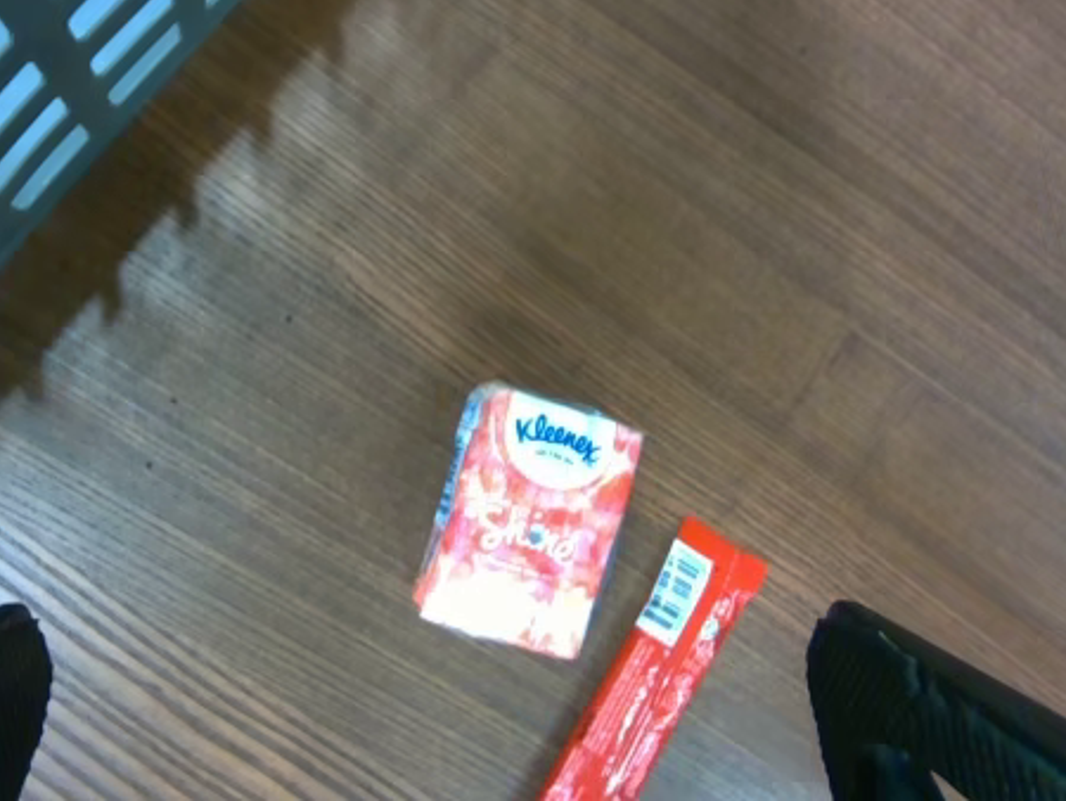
What gripper opening do I need for the red-and-white packet at 543,465?

5.4 cm

Estimate depth: the long red stick packet at 707,586.

27.0 cm

